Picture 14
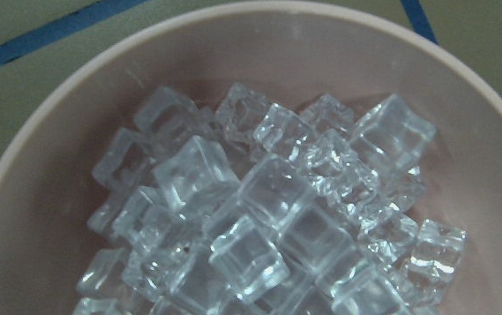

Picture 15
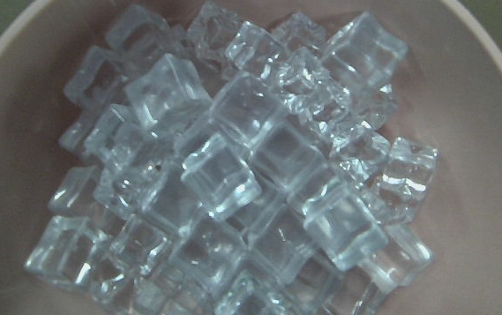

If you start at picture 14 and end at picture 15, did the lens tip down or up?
down
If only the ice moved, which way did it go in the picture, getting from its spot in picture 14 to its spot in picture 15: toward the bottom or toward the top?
toward the top
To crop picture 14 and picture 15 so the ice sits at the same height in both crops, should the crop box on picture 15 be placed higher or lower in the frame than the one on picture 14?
higher
